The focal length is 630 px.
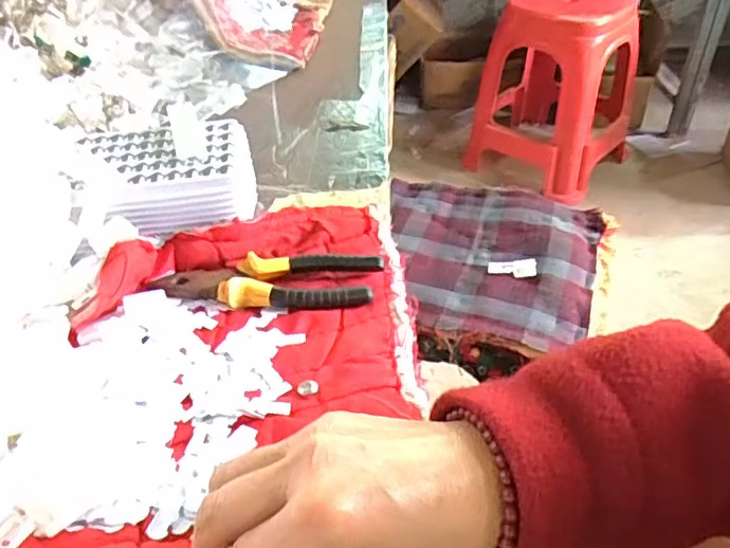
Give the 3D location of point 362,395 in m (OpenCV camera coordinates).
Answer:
(-0.001, 0.066, 0.343)

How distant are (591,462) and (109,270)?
0.292 m

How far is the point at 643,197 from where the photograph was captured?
5.594 ft

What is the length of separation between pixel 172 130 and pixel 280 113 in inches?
7.25

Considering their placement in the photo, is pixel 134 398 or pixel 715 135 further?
pixel 715 135

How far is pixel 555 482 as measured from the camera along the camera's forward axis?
233 millimetres

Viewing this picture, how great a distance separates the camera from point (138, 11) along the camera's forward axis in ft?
2.333

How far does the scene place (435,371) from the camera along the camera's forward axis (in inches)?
29.11

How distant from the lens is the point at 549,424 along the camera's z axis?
0.245 m

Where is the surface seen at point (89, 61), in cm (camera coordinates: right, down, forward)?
(-26.5, -20.4, 60.6)

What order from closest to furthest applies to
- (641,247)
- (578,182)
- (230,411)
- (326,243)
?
(230,411) < (326,243) < (641,247) < (578,182)

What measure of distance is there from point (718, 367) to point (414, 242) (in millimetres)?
585

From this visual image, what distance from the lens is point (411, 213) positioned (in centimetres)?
88.5

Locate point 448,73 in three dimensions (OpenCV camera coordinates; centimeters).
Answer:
(29.1, -70.3, 220.9)

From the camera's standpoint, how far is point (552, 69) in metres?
1.858

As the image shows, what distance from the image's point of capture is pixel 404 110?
229.6 centimetres

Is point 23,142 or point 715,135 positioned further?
point 715,135

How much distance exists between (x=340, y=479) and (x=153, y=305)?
226 mm

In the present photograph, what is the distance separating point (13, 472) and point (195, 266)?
0.558ft

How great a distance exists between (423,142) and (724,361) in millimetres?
1894

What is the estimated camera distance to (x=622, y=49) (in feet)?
5.525

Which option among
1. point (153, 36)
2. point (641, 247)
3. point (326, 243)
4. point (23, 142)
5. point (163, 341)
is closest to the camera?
point (163, 341)

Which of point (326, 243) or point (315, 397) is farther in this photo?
point (326, 243)
